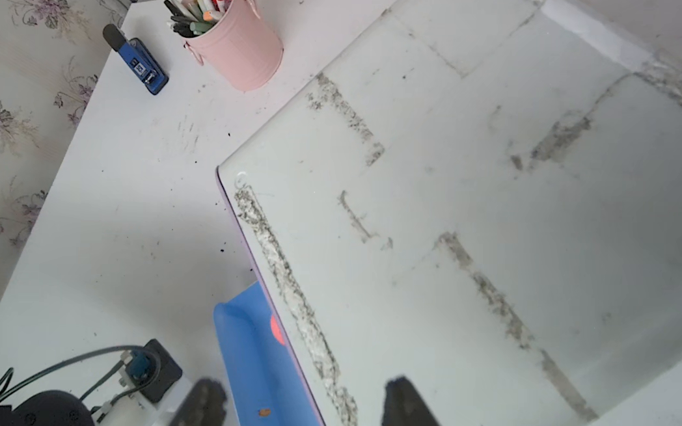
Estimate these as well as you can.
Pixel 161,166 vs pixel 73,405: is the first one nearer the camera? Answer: no
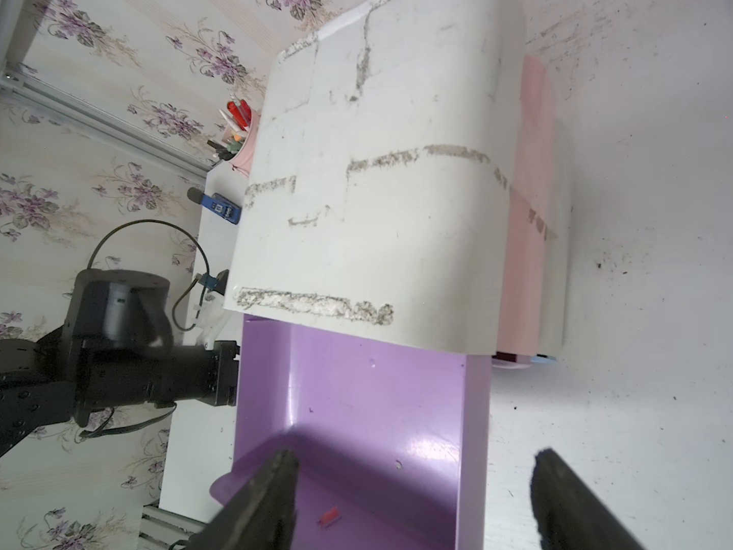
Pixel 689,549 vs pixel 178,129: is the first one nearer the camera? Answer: yes
